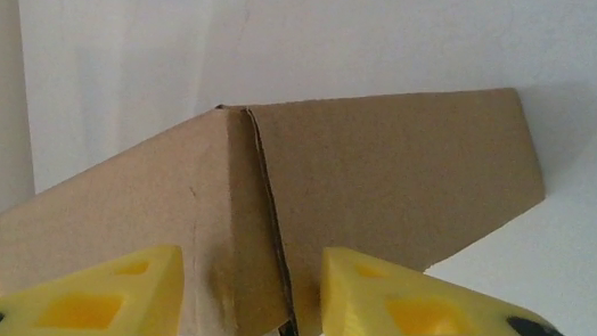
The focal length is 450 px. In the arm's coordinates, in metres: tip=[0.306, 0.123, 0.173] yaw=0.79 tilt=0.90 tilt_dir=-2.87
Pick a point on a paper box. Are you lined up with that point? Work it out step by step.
Paper box: at (398, 168)
Going straight down, the gripper lands at: (252, 265)
Offset right in the picture ≈ 0.002 m
Offset up in the picture ≈ 0.013 m
Picture right, in the arm's axes = (cos(yaw), sin(yaw)) = (cos(0.79), sin(0.79)) = (0.704, 0.710)
Picture up, in the arm's axes = (-sin(yaw), cos(yaw)) = (-0.710, 0.704)
Move = offset right * picture right + offset up * picture up = 0.002 * (0.704, 0.710) + 0.013 * (-0.710, 0.704) = (-0.008, 0.011) m
Target = tip + move = (0.306, 0.123) + (-0.008, 0.011) = (0.298, 0.134) m
Length of the move = sqrt((-0.008)^2 + 0.011^2) = 0.014 m
Lined up (within 0.02 m)? 0.014 < 0.02, so yes
